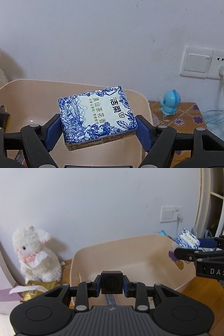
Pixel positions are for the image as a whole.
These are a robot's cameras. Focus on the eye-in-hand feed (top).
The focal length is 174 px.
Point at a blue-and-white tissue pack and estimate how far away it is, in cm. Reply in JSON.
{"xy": [98, 117], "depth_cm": 13.2}
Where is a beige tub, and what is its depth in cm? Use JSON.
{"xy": [77, 87], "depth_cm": 34.5}
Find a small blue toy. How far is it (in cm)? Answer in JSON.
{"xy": [170, 102], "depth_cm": 41.2}
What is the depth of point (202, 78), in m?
0.440
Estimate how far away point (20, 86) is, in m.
0.362
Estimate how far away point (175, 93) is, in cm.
40.7
